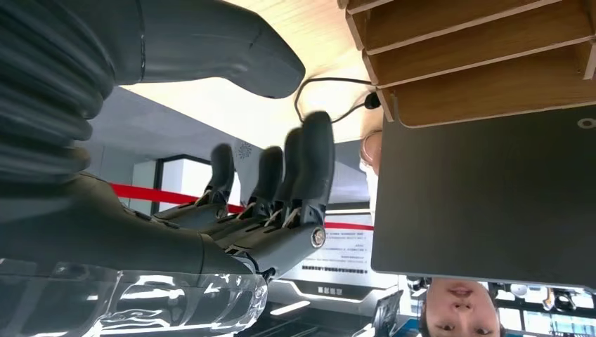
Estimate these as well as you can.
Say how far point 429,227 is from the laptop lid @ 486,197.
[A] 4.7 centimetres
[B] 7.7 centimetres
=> A
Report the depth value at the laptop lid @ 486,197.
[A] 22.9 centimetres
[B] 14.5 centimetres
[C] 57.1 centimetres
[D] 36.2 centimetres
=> A
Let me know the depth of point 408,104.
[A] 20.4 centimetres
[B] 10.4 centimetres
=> A
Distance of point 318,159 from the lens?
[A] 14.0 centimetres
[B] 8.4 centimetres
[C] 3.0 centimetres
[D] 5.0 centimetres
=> A
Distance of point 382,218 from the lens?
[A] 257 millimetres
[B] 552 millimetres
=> A
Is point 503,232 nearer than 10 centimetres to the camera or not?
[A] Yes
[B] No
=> B
